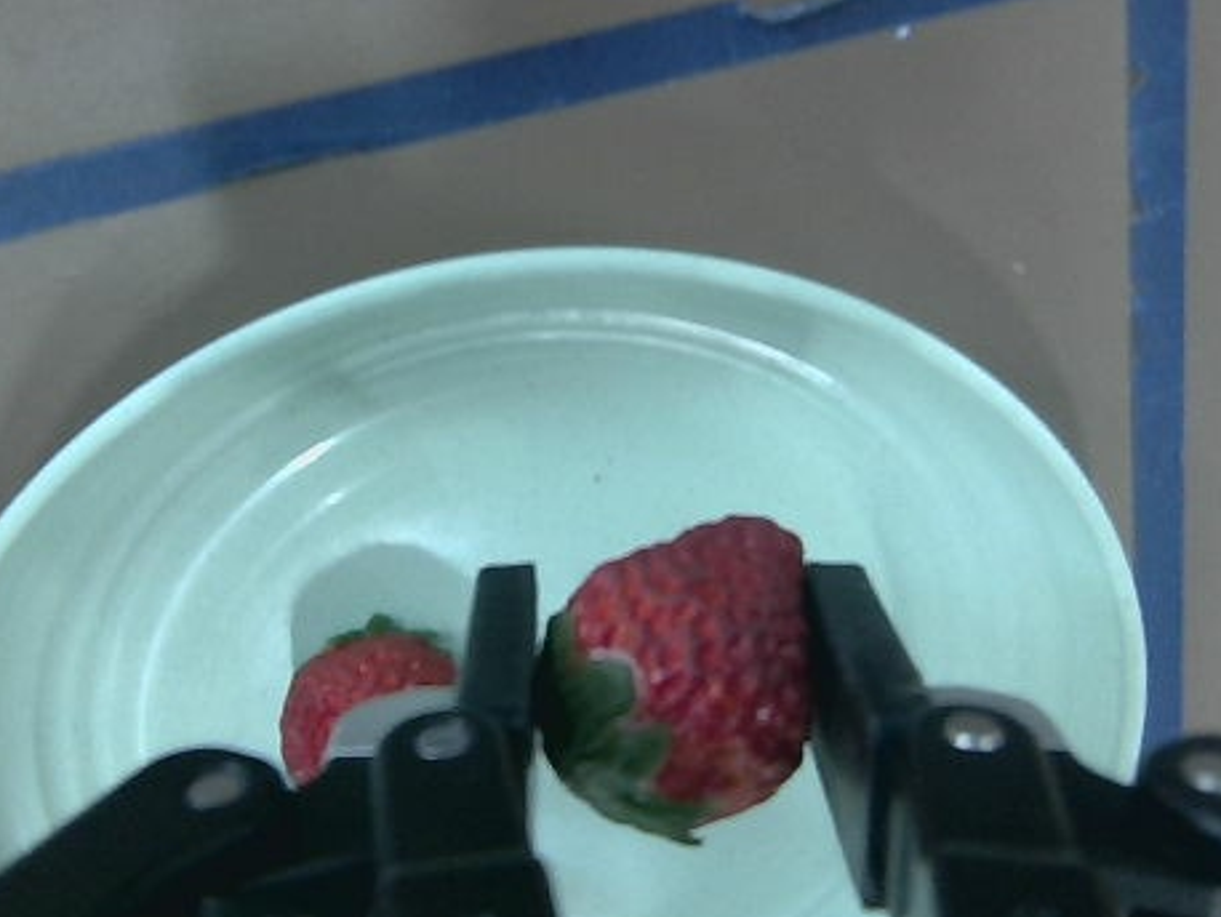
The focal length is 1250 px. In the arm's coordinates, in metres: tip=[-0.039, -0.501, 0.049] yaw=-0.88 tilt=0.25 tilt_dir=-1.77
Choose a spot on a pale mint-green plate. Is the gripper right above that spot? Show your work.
Pale mint-green plate: at (550, 406)
Spot straight below the gripper: (676, 637)
Gap right in the image ≈ -0.011 m
Gap up in the image ≈ 0.015 m
Image right, in the arm's axes = (cos(yaw), sin(yaw)) = (cos(-0.88), sin(-0.88)) = (0.637, -0.771)
Image up, in the arm's axes = (-sin(yaw), cos(yaw)) = (0.771, 0.637)
Move = gap right × image right + gap up × image up = -0.011 × (0.637, -0.771) + 0.015 × (0.771, 0.637) = (0.005, 0.018) m
New position = tip + move = (-0.039, -0.501) + (0.005, 0.018) = (-0.034, -0.483) m
Length of the move = √(0.005² + 0.018²) = 0.019 m
Lined up (within 0.02 m)? 0.019 < 0.02, so yes
